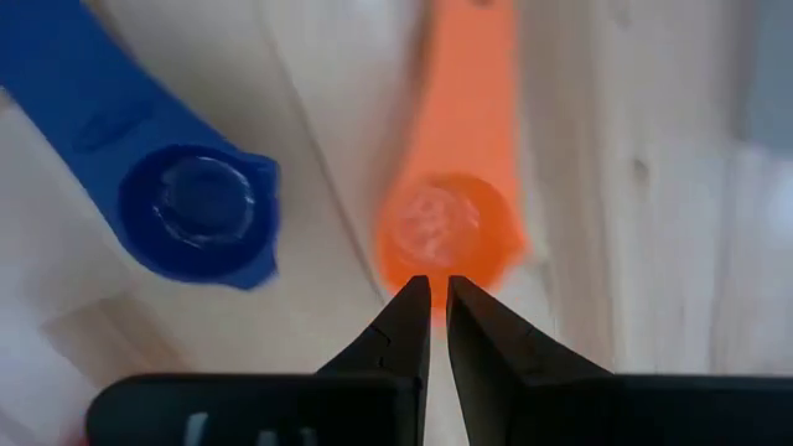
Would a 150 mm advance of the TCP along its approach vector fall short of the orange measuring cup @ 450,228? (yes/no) No.
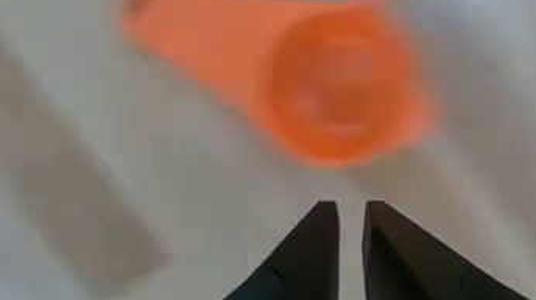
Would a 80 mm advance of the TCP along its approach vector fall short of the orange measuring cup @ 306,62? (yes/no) Yes.
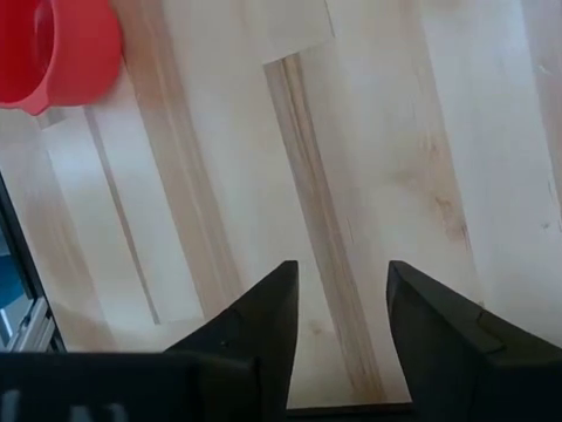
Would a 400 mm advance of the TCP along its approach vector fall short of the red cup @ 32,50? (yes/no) No.
